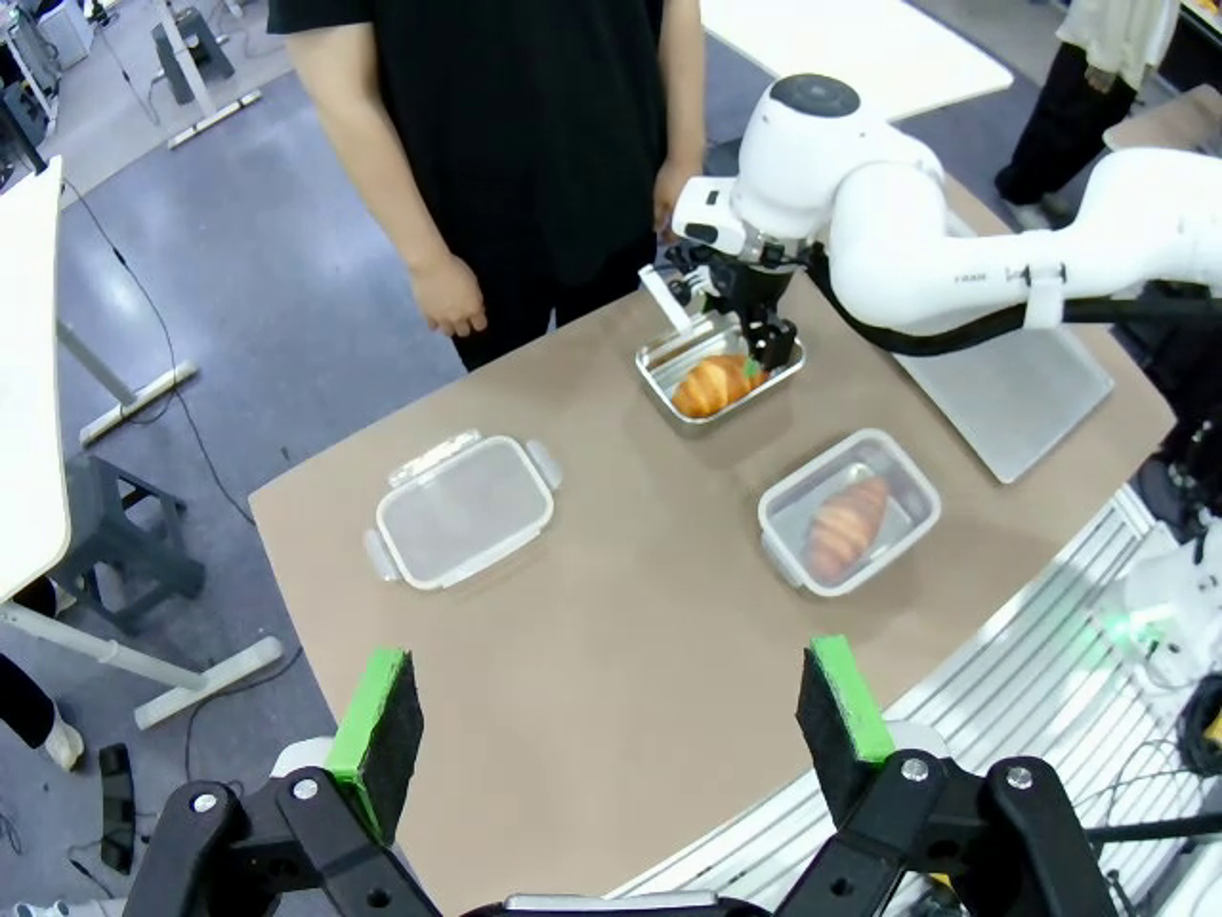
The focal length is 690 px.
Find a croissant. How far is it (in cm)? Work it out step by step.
Pixel: (711, 383)
Opposite edges: (703, 360), (731, 406)
Span in the image = sqrt((731 - 703)**2 + (406 - 360)**2) = 54 px
Actual span ~ 6.2 cm
Distance from the camera = focal length * actual span / span in the image = 690 * 6.2 / 54 = 79.2 cm
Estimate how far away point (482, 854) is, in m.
0.610
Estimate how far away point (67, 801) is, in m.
1.356
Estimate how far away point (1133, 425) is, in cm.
81.3
